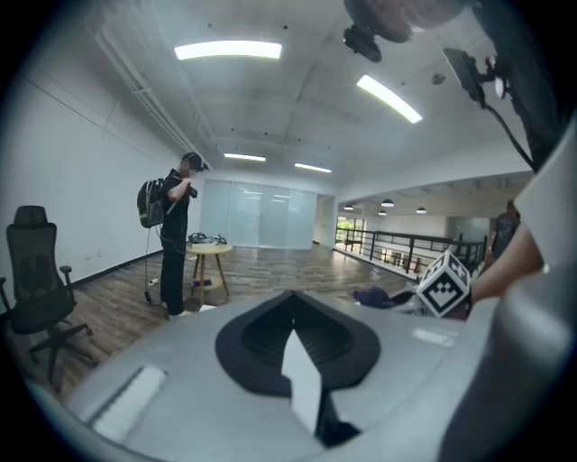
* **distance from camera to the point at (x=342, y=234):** 5014 millimetres.
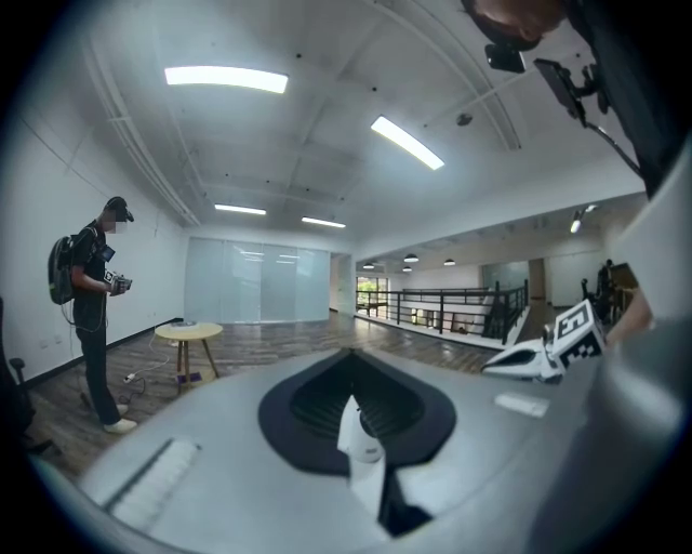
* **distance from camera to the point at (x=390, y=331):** 3451 millimetres.
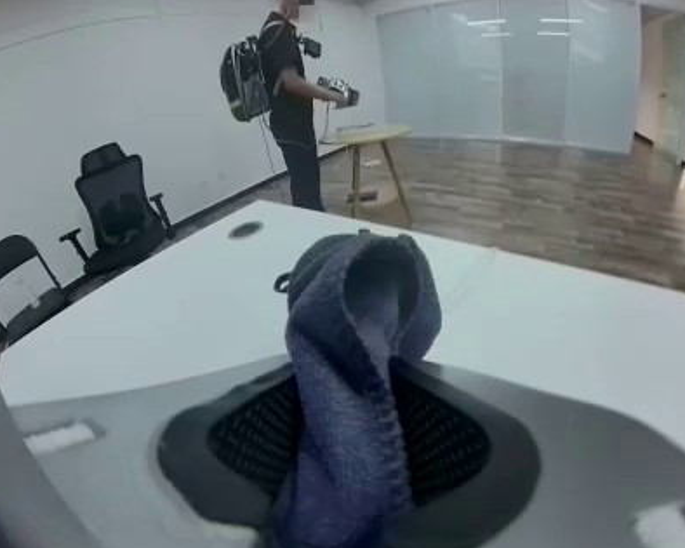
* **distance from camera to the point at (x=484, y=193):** 1943 millimetres.
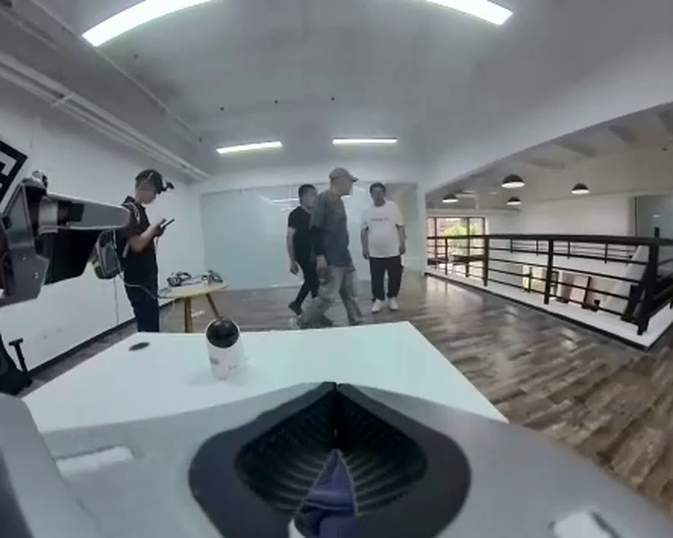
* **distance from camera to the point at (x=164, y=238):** 3280 millimetres.
